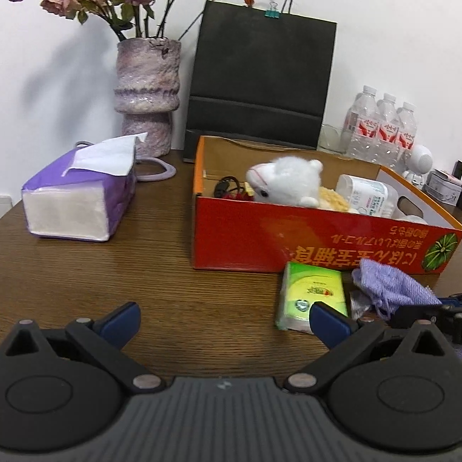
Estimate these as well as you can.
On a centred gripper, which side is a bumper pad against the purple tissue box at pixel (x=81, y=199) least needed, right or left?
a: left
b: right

b

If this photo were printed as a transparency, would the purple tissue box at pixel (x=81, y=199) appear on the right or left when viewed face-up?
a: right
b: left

b

